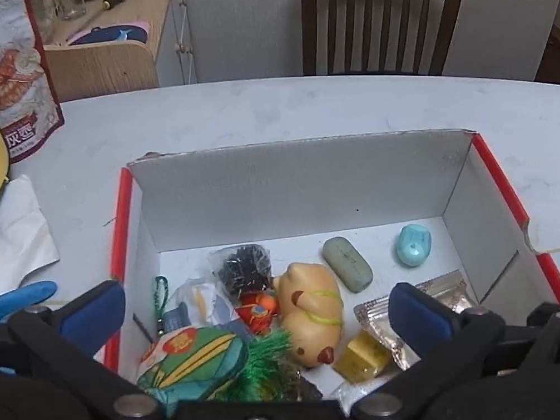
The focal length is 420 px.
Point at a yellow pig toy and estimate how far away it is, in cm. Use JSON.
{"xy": [313, 310], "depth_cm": 27.3}
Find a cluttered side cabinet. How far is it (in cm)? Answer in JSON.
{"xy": [110, 68], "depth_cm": 52.6}
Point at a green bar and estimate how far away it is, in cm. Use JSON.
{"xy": [347, 263], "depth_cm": 33.0}
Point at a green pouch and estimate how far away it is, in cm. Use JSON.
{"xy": [192, 357], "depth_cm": 21.0}
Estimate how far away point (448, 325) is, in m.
0.098
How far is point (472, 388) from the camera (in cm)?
5.9
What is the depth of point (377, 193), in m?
0.341
